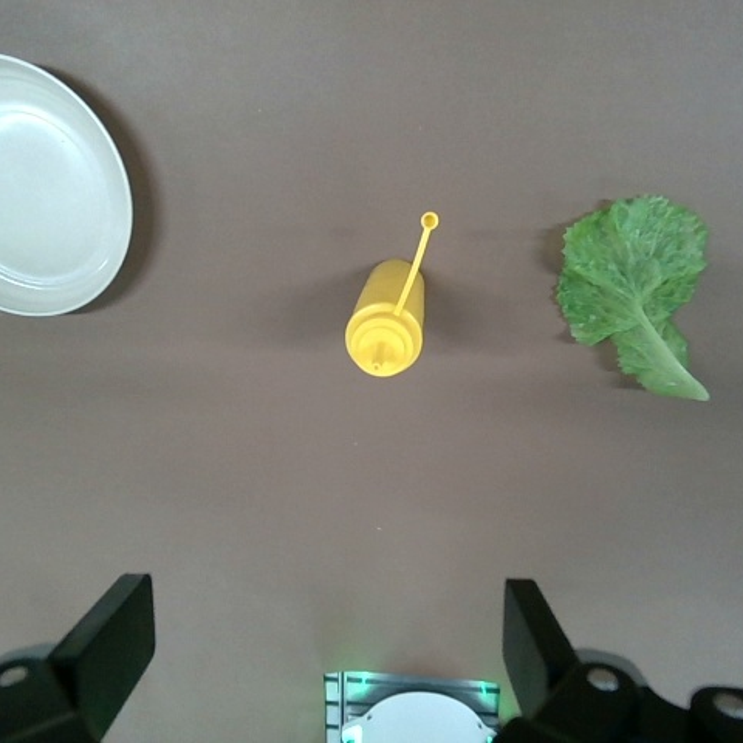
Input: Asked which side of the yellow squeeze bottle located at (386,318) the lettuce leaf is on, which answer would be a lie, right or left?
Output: left
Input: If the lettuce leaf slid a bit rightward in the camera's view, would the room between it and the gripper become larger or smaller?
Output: larger
